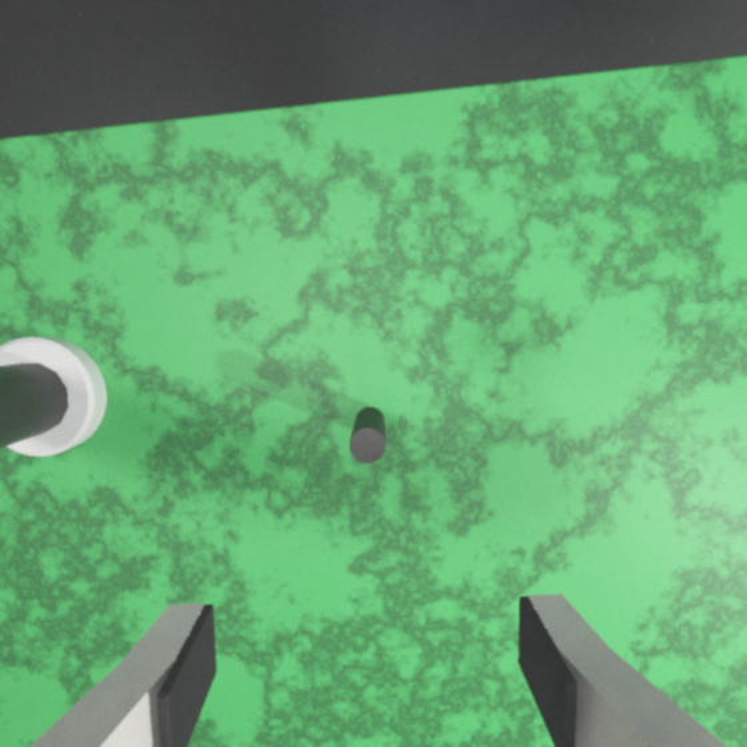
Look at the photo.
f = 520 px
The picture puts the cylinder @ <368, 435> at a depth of 33 centimeters.
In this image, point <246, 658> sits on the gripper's left.
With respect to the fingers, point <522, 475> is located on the right.
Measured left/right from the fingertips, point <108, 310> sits 20 centimeters to the left.
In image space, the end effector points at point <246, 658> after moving down.
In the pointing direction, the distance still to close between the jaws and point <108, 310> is 30 centimeters.
